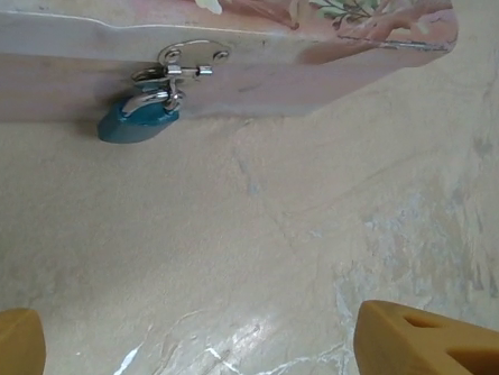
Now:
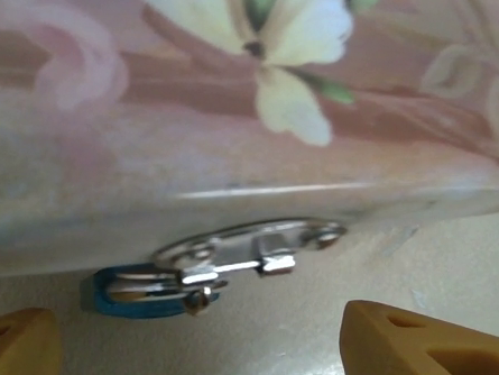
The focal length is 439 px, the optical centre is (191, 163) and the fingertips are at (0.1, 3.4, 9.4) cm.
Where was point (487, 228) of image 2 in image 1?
[304, 129]
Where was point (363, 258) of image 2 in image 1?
[204, 135]
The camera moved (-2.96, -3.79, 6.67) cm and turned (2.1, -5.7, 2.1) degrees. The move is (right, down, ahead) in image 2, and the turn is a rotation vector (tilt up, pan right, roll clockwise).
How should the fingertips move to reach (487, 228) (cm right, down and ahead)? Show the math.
In image 1: (304, 129)
Lens distortion: small
Corrected for the turn = (304, 129) rotated by (-2.1, 5.7, -2.1) degrees = (351, 139)
Parallax in x = 351 − 487 = -136 px
Pixels from centre = 351 − 191 = 160 px
Depth = (focal length × move right − pixels from centre × move ahead) ÷ parallax = (439 × (-2.96) − 160 × 6.67) ÷ (-136) = (-1299.44 − 1067.2) ÷ (-136) = -2366.64 ÷ (-136) = 17.4 cm
Right of the camera ≈ 11.9 cm
Down from the camera ≈ 2.6 cm
From the fingertips = (right, down, depth) − fingertips = (11.9, 2.6, 17.4) − (0.1, 3.4, 9.4) = (11.8, -0.8, 8.0) cm
Between the fingers? no
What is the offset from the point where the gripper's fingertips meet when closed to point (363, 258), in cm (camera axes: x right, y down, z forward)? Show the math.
In image 1: (204, 135)
Lens distortion: small
Corrected for the turn = (204, 135) rotated by (-2.1, 5.7, -2.1) degrees = (247, 150)
Parallax in x = 247 − 363 = -116 px
Pixels from centre = 247 − 191 = 56 px
Depth = (focal length × move right − pixels from centre × move ahead) ÷ parallax = (439 × (-2.96) − 56 × 6.67) ÷ (-116) = (-1299.44 − 373.52) ÷ (-116) = -1672.96 ÷ (-116) = 14.4 cm
Right of the camera = (x − centre x) × depth ÷ focal length = (363 − 191) × 14.4 ÷ 439 = 5.6 cm
Down from the camera = (y − centre y) × depth ÷ focal length = (258 − 163) × 14.4 ÷ 439 = 3.1 cm
From the fingertips = (right, down, depth) − fingertips = (5.6, 3.1, 14.4) − (0.1, 3.4, 9.4) = (5.5, -0.3, 5.0) cm
Between the fingers? no
